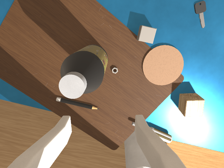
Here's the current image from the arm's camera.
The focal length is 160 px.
**Is the gripper lined up with the bottle to within 0.8 inches?**
No

**Is the gripper lined up with the coaster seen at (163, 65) to within 2 inches?**
No

**For alignment with the block seen at (146, 34), is a left correction of the hand required?**
No

**Determine whether the nut is positioned to the right of the gripper in the frame.**
Yes

**my fingertips and the pen, less than 20 inches apart?**
Yes

**What distance along the pointing axis separates the jaws from the coaster?**
Approx. 8.4 inches

**how much to move the arm left or right and up or down so it lines up with the screwdriver**
5.2 inches right / 6.7 inches down

